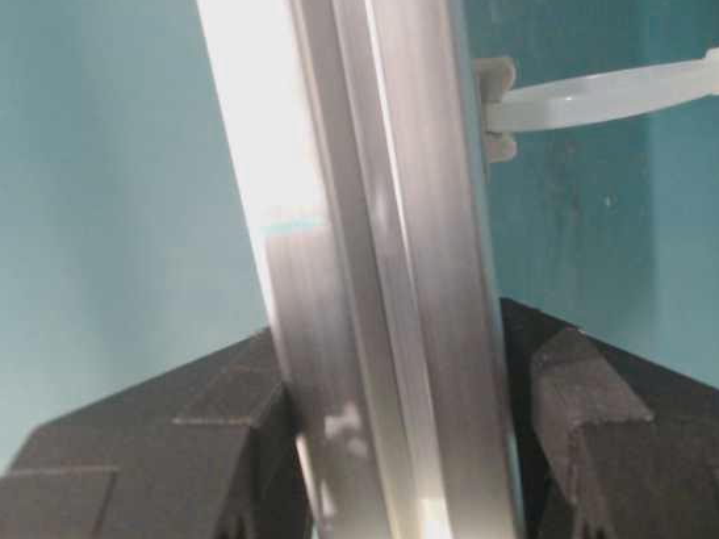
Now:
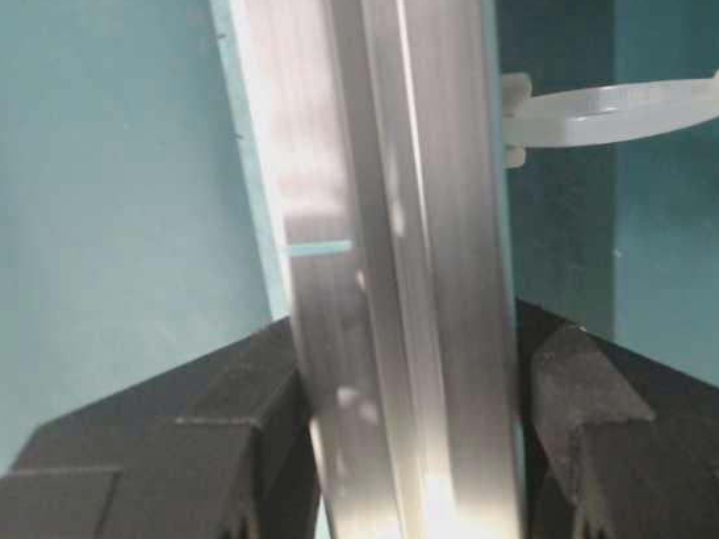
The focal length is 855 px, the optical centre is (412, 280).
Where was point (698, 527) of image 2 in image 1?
on the gripper
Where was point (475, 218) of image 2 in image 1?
moved
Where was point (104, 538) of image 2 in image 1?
on the gripper
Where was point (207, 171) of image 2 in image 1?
hidden
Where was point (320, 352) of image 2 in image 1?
moved
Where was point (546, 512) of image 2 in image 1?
on the gripper
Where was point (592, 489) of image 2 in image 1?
on the gripper
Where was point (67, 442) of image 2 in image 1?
on the gripper
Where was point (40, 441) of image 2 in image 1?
on the gripper
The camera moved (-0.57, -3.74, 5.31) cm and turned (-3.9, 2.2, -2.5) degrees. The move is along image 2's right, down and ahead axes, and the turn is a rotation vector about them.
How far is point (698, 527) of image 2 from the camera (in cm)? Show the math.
Match in image 1: it moves with the camera, so can't triangulate
Depth ≈ 7.7 cm
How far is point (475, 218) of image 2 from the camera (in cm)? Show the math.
Match in image 1: it moved, so can't triangulate
Depth ≈ 10.6 cm
